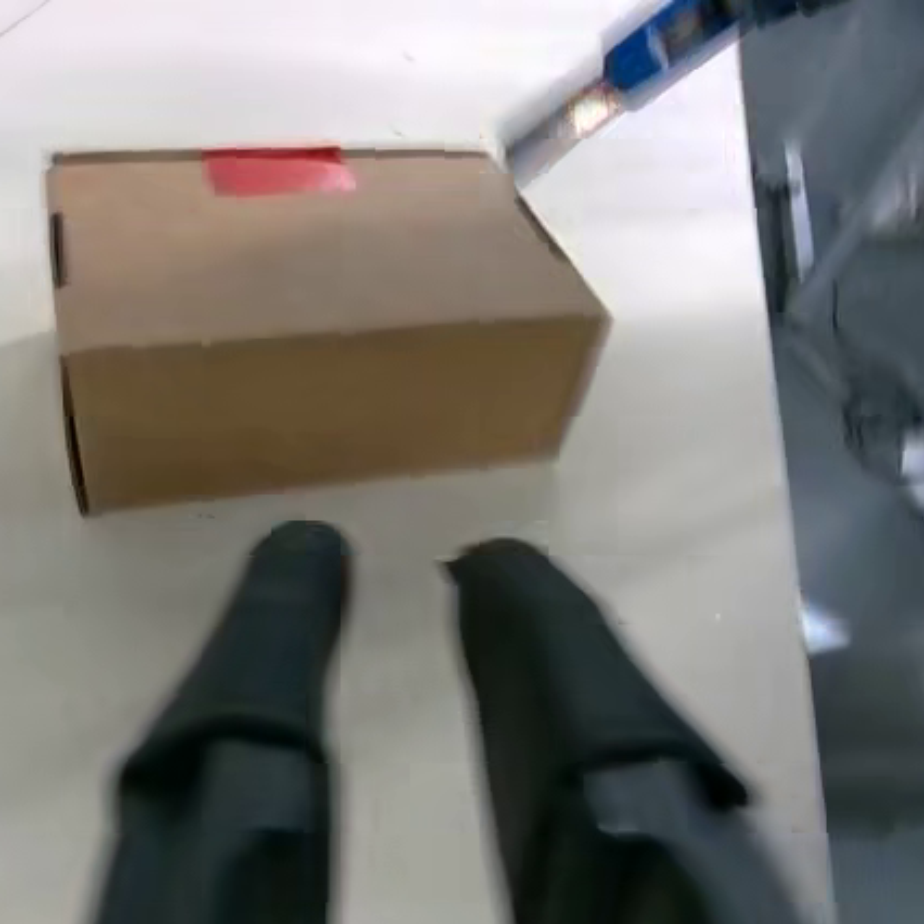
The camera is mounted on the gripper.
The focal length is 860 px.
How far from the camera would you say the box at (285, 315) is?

21.5 cm.

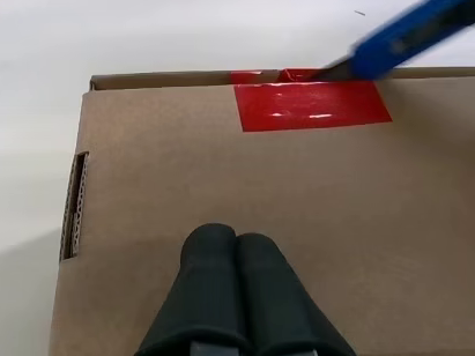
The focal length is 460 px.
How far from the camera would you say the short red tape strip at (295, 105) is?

14.5 cm.

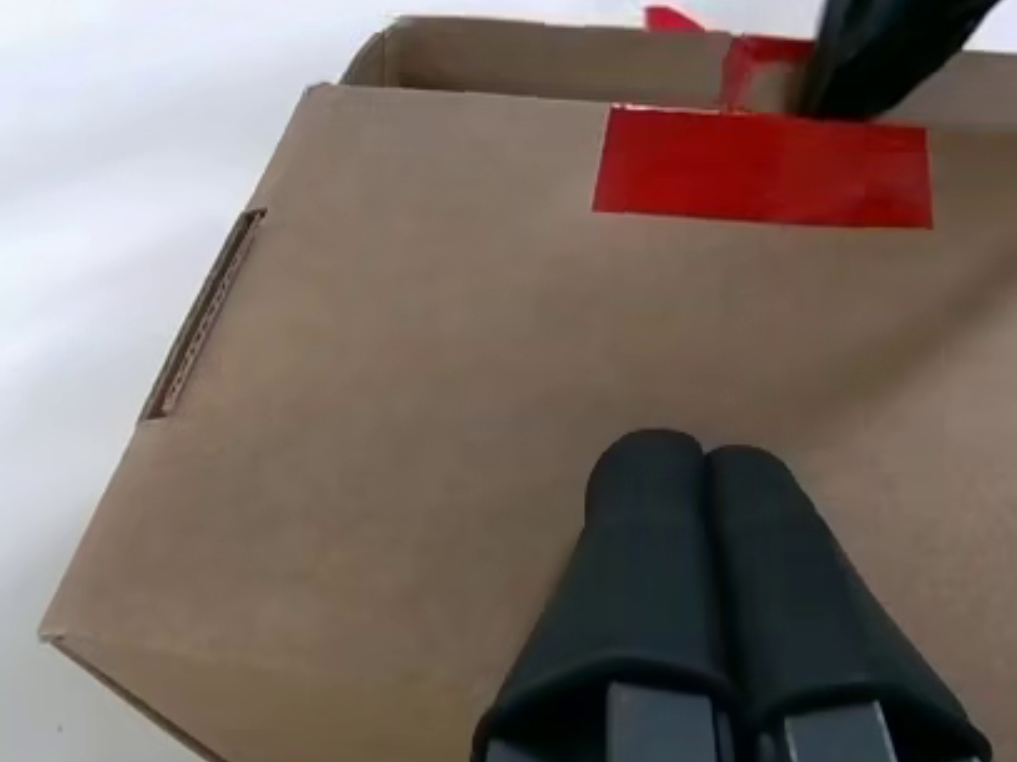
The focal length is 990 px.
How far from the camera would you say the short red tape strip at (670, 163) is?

13.9 cm.

